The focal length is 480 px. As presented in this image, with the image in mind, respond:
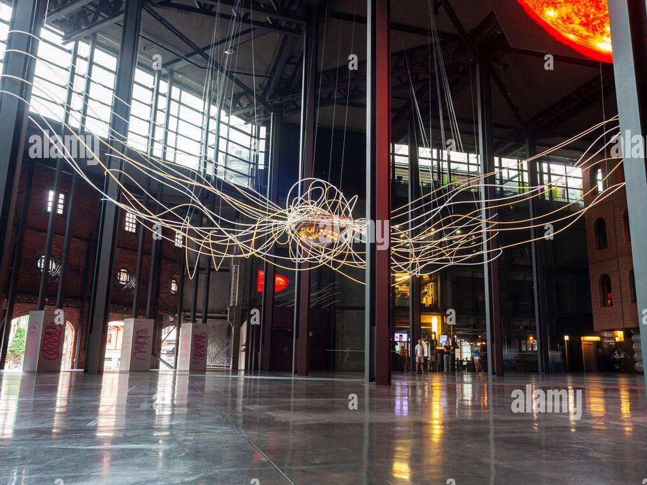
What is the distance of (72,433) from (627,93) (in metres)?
5.24

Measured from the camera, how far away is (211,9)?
17530mm

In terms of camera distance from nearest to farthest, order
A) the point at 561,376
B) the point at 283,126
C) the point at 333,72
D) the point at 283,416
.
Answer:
the point at 283,416
the point at 561,376
the point at 333,72
the point at 283,126

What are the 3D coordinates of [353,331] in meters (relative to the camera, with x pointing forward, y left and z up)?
(24.01, -1.54, -4.52)

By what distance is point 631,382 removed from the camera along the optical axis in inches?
485

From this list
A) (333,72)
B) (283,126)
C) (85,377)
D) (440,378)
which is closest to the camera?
(85,377)

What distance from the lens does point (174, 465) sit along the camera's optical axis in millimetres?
1944

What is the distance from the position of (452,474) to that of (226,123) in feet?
76.4

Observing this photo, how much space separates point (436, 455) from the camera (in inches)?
87.9

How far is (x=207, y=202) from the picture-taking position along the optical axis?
2269 centimetres

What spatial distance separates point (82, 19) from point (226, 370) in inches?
572

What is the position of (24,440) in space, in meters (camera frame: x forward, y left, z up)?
(2.59, 1.57, -1.05)

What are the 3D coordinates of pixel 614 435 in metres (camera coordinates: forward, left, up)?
(2.98, -1.90, -1.26)

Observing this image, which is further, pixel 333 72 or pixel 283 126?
pixel 283 126

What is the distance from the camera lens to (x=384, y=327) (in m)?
9.58

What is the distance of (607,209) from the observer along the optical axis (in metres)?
24.8

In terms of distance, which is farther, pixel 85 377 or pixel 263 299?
pixel 263 299

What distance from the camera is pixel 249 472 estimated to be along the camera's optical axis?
1.84m

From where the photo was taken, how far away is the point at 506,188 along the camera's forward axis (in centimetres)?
2756

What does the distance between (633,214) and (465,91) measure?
1883 centimetres

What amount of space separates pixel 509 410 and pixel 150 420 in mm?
3337

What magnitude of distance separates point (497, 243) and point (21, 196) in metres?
19.9

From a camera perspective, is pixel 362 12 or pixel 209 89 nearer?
pixel 362 12
